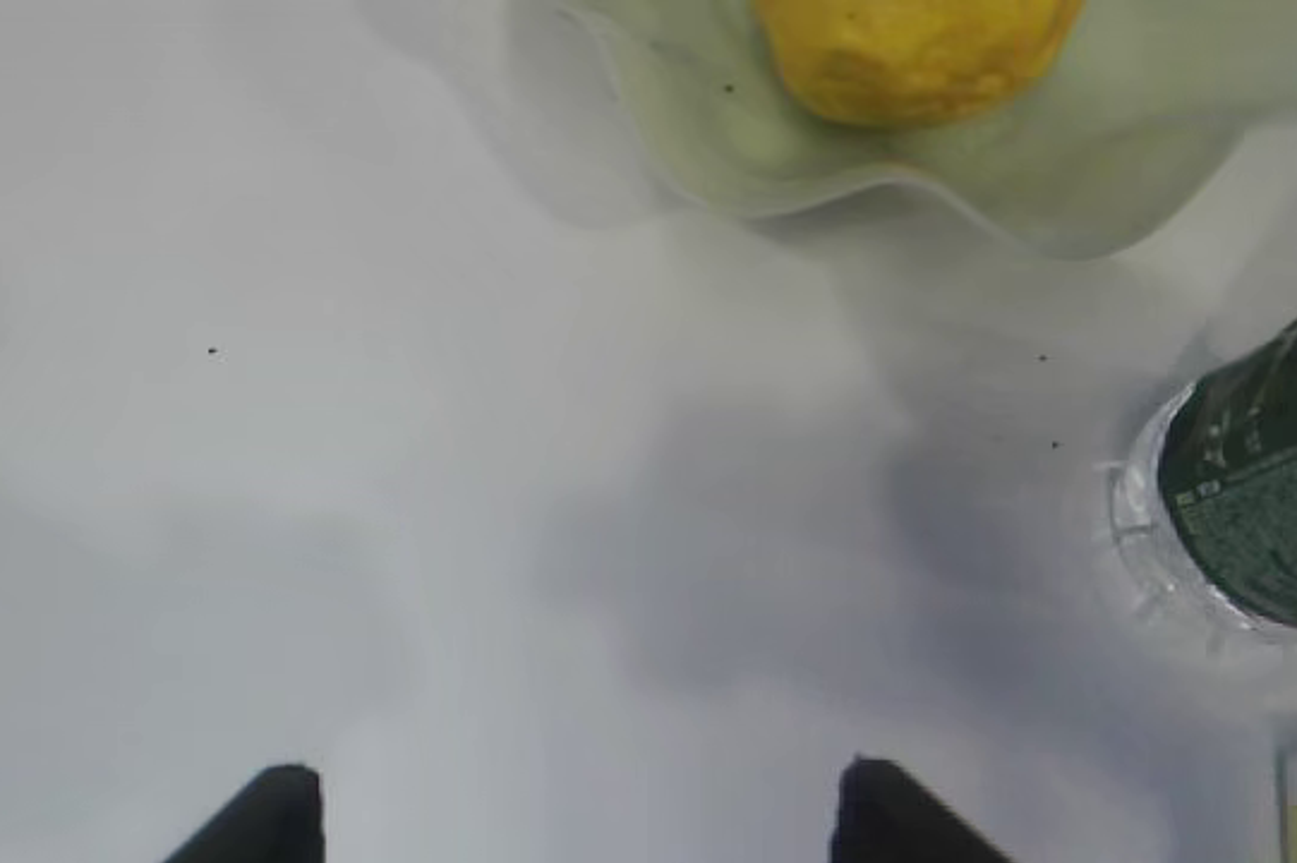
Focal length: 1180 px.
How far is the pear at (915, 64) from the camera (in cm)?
26.2
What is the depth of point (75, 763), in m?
0.255
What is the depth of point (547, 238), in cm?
28.6
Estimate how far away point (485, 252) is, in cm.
28.5
